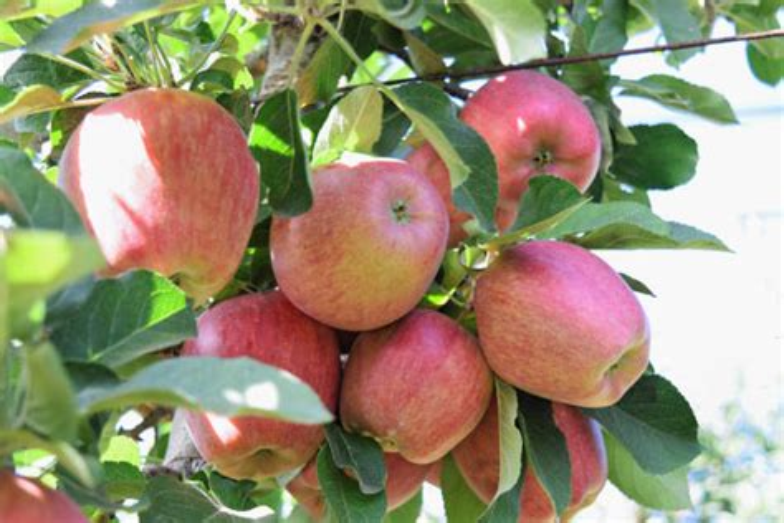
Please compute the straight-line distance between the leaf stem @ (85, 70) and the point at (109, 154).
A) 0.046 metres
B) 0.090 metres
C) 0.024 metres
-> B) 0.090 metres
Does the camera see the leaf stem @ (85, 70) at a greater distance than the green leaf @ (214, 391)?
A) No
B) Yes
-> B) Yes
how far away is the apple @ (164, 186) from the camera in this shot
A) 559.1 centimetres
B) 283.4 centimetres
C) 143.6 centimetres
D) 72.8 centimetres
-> D) 72.8 centimetres
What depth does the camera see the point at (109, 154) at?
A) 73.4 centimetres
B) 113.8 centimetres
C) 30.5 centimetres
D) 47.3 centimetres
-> A) 73.4 centimetres
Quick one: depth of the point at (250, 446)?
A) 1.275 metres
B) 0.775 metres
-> B) 0.775 metres
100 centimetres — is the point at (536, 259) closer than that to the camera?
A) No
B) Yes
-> B) Yes
